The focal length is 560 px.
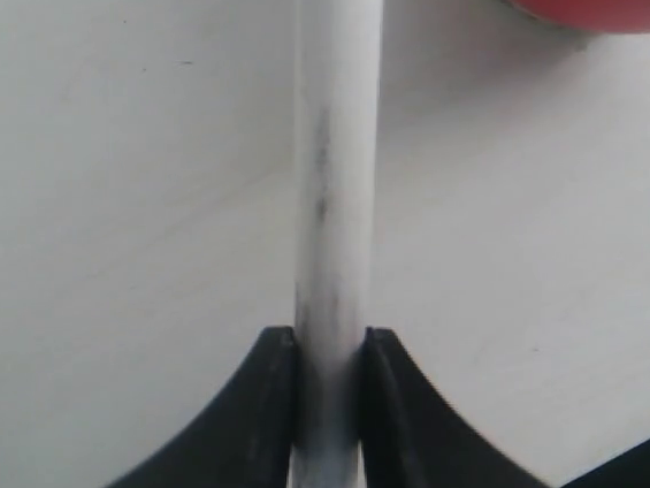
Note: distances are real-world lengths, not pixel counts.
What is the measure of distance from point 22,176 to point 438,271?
182mm

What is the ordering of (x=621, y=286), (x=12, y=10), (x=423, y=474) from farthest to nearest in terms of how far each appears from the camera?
1. (x=621, y=286)
2. (x=12, y=10)
3. (x=423, y=474)

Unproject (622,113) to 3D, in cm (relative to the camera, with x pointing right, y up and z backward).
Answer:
(13.3, 5.8, -25.2)

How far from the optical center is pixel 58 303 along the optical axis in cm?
24.4

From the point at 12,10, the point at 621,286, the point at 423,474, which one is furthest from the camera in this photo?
the point at 621,286

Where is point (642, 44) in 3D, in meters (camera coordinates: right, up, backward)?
(0.140, 0.088, -0.248)

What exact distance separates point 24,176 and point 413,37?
17.3cm

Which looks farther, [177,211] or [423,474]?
[177,211]

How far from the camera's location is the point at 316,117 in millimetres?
89

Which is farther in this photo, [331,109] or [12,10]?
[12,10]

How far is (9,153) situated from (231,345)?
12.2 cm

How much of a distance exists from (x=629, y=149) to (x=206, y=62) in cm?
19.0

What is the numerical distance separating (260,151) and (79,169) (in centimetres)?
7.5

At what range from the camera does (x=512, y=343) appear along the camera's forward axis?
10.34 inches

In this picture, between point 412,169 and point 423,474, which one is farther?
point 412,169

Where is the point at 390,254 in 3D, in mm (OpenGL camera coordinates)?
(29, -5, -253)

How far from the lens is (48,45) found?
230 mm

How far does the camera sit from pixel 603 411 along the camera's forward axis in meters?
0.271

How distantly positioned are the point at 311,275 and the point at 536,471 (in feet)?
0.741

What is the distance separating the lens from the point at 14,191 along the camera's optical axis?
0.236 metres

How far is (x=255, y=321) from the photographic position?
0.827 feet

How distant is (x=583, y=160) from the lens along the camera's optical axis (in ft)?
0.830

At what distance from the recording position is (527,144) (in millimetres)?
250
